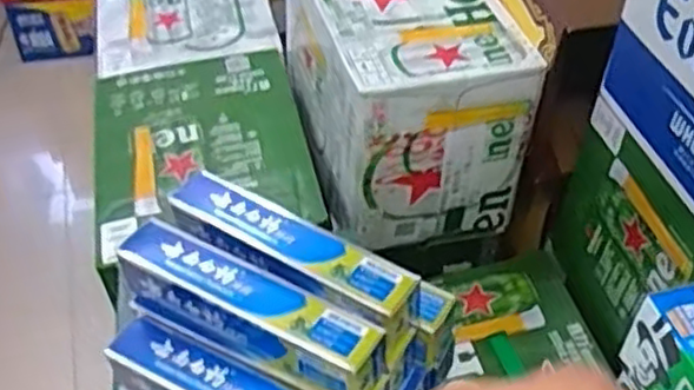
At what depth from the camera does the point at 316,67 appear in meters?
0.813

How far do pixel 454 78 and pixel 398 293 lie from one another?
0.247 m

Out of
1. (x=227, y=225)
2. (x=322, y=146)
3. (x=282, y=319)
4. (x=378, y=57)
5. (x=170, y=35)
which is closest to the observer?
(x=282, y=319)

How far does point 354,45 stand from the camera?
71.5 cm

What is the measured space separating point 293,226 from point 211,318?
0.080 m

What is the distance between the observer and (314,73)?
2.677ft

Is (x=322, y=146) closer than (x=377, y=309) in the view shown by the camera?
No

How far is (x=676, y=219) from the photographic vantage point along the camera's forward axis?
614 millimetres

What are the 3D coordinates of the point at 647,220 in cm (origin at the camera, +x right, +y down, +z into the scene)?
(25.3, 2.2, 65.4)

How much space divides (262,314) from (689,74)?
335 millimetres

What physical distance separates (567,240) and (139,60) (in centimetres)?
51.9

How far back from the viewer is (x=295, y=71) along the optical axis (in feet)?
3.081

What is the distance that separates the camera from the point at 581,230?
2.502ft

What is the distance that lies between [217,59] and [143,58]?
3.56 inches

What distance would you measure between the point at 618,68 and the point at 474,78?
122 millimetres

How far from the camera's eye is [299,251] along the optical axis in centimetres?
54.6

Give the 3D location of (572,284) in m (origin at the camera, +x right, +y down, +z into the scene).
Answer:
(0.228, 0.091, 0.798)

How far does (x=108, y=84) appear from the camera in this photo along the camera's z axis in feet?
2.989

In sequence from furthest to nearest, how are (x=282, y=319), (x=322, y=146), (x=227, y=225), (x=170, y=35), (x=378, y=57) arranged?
(x=170, y=35), (x=322, y=146), (x=378, y=57), (x=227, y=225), (x=282, y=319)

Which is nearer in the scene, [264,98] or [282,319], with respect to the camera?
[282,319]

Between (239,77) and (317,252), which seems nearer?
(317,252)

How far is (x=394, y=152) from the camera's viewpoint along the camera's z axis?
71.4 centimetres

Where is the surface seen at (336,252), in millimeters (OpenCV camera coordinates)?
(-6, 38, 541)
